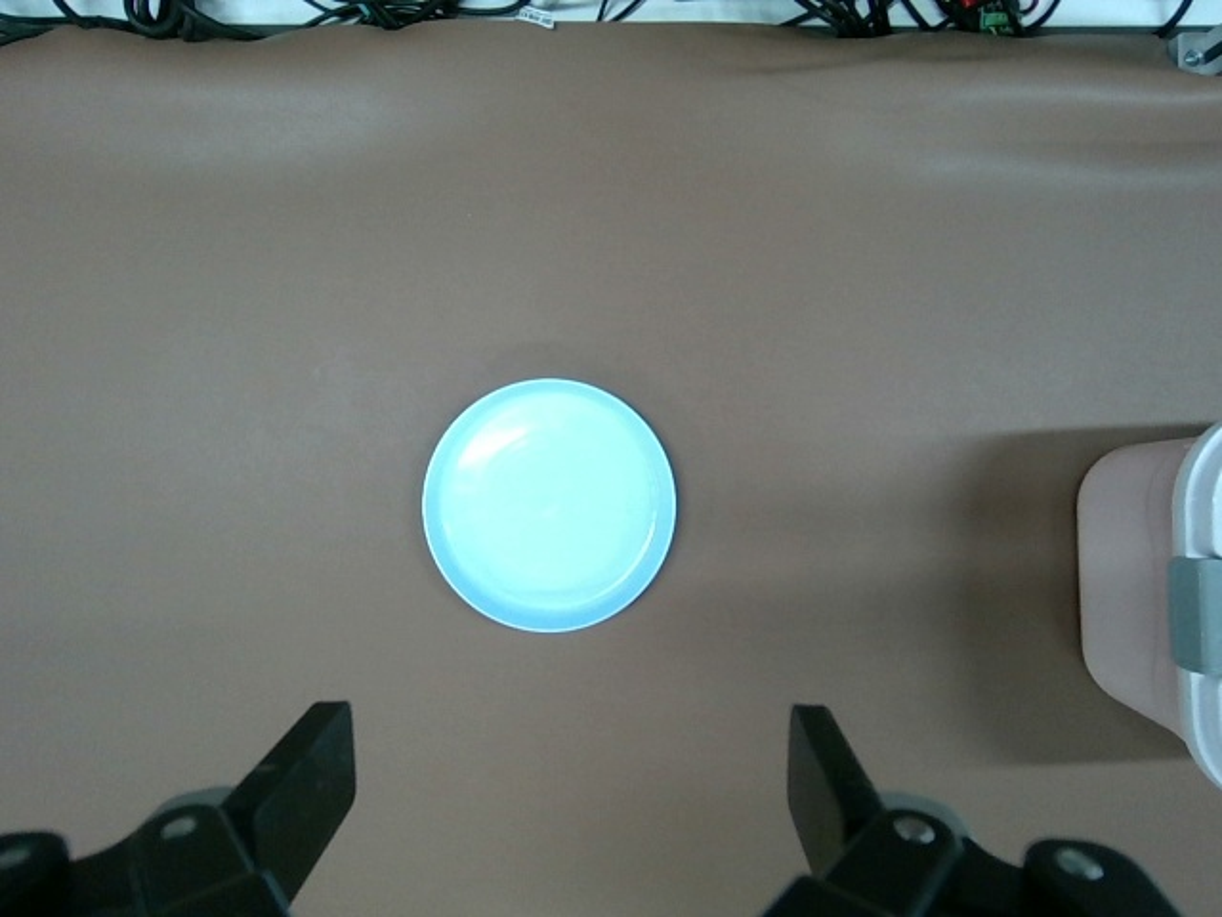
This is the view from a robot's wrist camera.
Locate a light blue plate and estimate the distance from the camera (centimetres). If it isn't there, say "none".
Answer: [548, 507], 56 cm
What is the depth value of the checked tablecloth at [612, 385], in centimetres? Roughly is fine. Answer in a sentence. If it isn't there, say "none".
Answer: none
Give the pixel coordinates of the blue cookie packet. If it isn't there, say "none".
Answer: none
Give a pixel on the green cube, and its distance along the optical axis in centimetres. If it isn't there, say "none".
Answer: none
